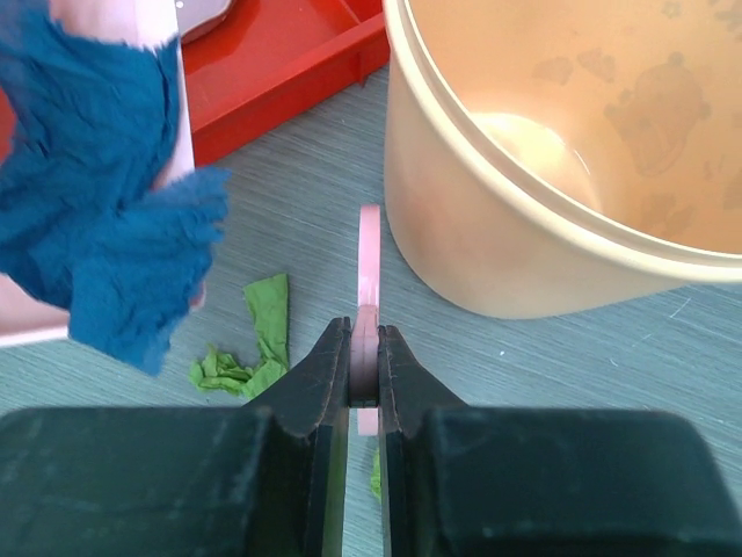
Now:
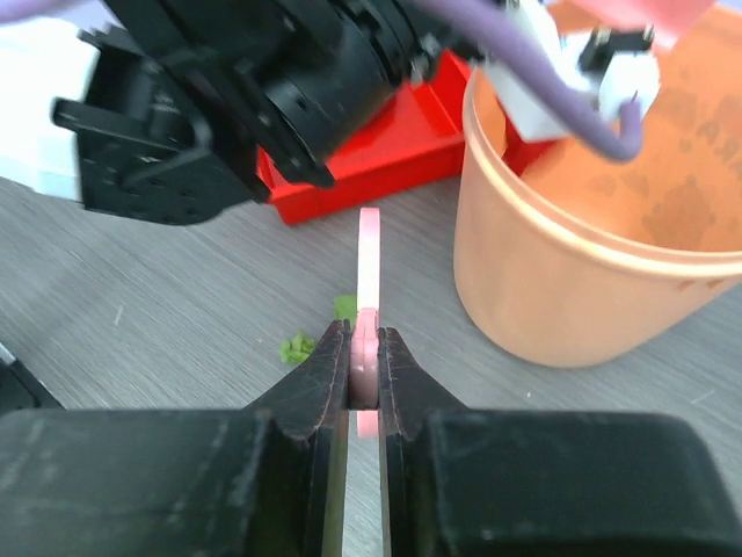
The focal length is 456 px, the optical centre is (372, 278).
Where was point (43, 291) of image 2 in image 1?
out of view
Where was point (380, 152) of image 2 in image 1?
[253, 60]
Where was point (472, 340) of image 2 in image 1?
[425, 302]
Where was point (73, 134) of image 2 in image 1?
out of view
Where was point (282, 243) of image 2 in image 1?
hidden
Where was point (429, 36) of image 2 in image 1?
out of view
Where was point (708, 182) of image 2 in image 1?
[702, 60]
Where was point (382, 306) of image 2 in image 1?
[306, 283]
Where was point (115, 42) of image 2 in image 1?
out of view
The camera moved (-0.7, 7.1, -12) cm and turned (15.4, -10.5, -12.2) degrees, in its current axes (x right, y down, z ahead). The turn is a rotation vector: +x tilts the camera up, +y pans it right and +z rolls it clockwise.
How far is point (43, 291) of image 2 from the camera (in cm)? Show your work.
In image 1: out of view, so can't triangulate
Depth ≈ 52.6 cm
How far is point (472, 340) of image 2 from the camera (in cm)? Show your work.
In image 1: (425, 302)
Lens distortion: small
With the camera's turn undone = (425, 302) rotated by (-15.4, 10.5, 12.2) degrees = (497, 454)
Shift in y = 454 − 340 = 114 px
Pixels from centre = 454 − 278 = 176 px
Depth = (focal length × move down − pixels from centre × move ahead) ÷ shift = (456 × 7.1 − 176 × (-12)) ÷ 114 = (3237.6 − (-2112)) ÷ 114 = 5349.6 ÷ 114 = 46.9 cm
